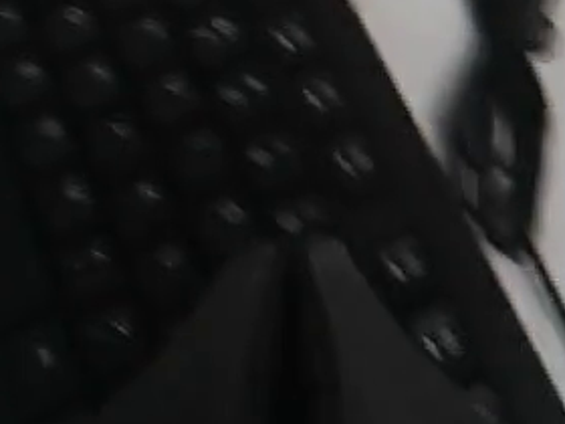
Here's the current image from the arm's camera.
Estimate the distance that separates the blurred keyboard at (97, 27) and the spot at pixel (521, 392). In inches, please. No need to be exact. 6 in
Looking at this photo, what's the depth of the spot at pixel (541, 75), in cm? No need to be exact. 28 cm
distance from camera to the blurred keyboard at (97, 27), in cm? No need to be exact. 28 cm
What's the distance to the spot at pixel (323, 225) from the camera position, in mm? 259 mm
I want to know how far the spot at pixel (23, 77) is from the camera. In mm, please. 282 mm
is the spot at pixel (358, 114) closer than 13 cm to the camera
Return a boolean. False
